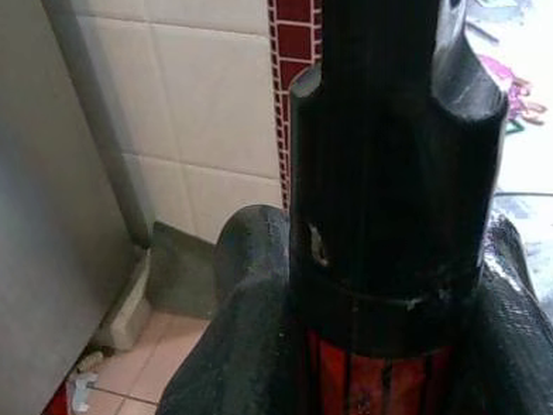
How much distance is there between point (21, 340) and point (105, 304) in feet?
0.575

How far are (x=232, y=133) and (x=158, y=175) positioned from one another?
0.618 ft

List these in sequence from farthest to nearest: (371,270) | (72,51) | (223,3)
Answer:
(72,51) → (223,3) → (371,270)

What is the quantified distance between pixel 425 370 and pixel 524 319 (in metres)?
0.013

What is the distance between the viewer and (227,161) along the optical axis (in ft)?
3.040

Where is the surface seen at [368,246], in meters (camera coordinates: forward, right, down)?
(0.060, 0.010, 0.004)

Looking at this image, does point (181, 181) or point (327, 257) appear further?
point (181, 181)

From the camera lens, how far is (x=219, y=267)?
0.314ft

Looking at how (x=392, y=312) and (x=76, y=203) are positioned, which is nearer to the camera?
(x=392, y=312)

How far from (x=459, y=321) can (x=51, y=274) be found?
2.714 ft

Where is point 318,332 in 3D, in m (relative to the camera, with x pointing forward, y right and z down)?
(0.070, 0.005, 0.015)

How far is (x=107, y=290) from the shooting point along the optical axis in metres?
0.949

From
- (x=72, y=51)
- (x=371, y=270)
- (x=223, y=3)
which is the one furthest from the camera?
(x=72, y=51)

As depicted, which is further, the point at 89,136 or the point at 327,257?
the point at 89,136

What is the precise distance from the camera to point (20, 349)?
2.556ft

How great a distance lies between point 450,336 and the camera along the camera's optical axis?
0.067 m

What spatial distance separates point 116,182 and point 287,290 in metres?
1.025

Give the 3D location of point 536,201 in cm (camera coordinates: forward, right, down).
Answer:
(120.7, 56.4, -1.4)

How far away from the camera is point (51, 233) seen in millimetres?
815

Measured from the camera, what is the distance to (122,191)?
106.5 cm

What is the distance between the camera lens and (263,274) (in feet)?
0.257

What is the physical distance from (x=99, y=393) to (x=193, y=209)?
0.337 m

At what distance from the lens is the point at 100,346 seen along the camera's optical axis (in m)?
0.982
